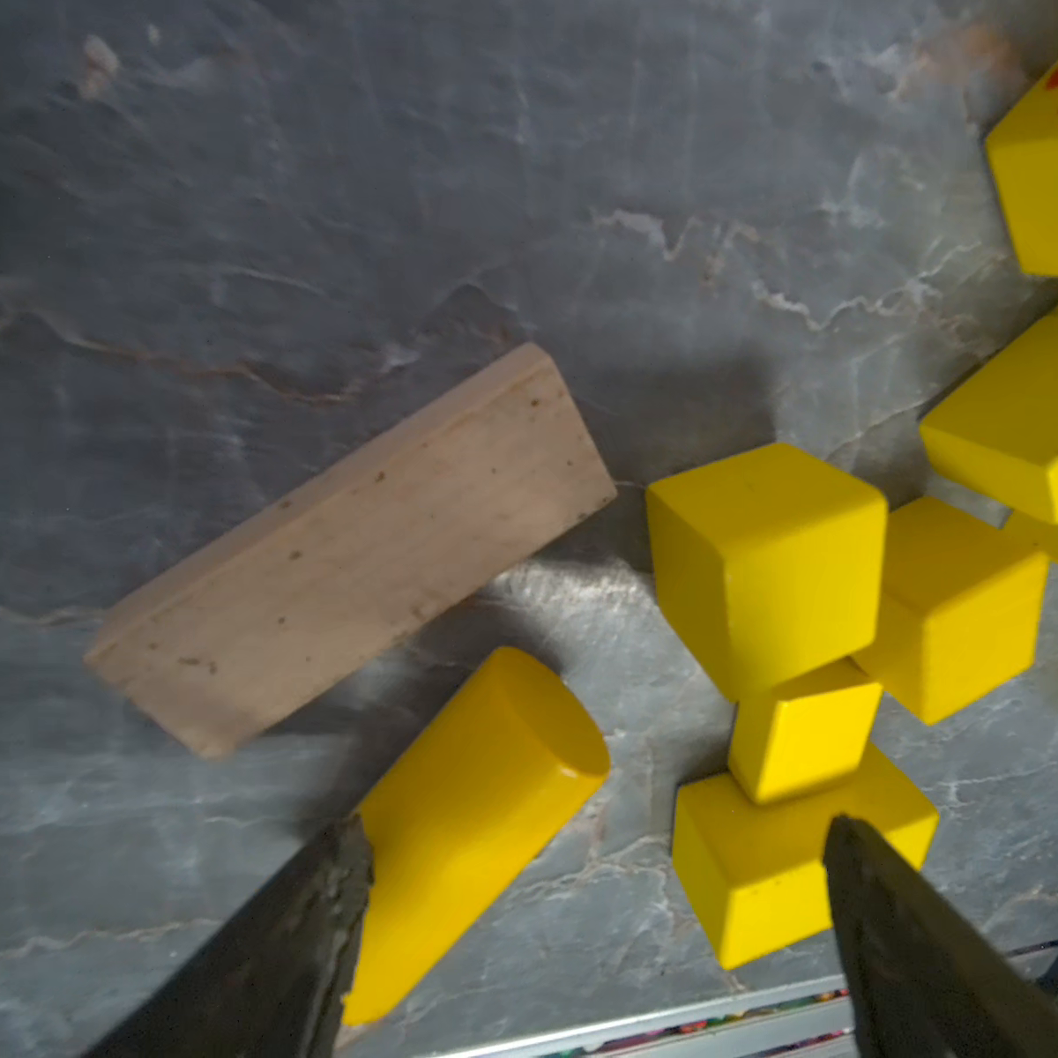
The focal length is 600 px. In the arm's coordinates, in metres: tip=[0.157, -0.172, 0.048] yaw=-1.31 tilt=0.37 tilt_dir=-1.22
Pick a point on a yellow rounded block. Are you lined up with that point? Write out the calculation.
Yellow rounded block: pixel (470, 808)
Where the gripper would land: (562, 809)
Gap right in the picture ~ -0.015 m
Gap up in the picture ~ 0.003 m
Picture right, in the arm's axes = (cos(yaw), sin(yaw)) = (cos(-1.31), sin(-1.31)) = (0.258, -0.966)
Picture up, in the arm's axes = (-sin(yaw), cos(yaw)) = (0.966, 0.258)
Move = gap right * picture right + gap up * picture up = -0.015 * (0.258, -0.966) + 0.003 * (0.966, 0.258) = (-0.001, 0.015) m
New position = tip + move = (0.157, -0.172) + (-0.001, 0.015) = (0.156, -0.157) m
Distance to move = sqrt((-0.001)**2 + 0.015**2) = 0.015 m
Lined up (within 0.02 m)? 0.015 < 0.02, so yes
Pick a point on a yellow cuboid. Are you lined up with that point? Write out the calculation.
Yellow cuboid: pixel (762, 861)
Where the gripper would land: (562, 809)
Gap right in the picture ~ 0.047 m
Gap up in the picture ~ -0.035 m
Picture right, in the arm's axes = (cos(yaw), sin(yaw)) = (cos(-1.31), sin(-1.31)) = (0.258, -0.966)
Picture up, in the arm's axes = (-sin(yaw), cos(yaw)) = (0.966, 0.258)
Move = gap right * picture right + gap up * picture up = 0.047 * (0.258, -0.966) + (-0.035) * (0.966, 0.258) = (-0.022, -0.054) m
New position = tip + move = (0.157, -0.172) + (-0.022, -0.054) = (0.135, -0.226) m
Distance to move = sqrt((-0.022)**2 + (-0.054)**2) = 0.058 m
Lined up (within 0.02 m)? 0.058 >= 0.02, so no
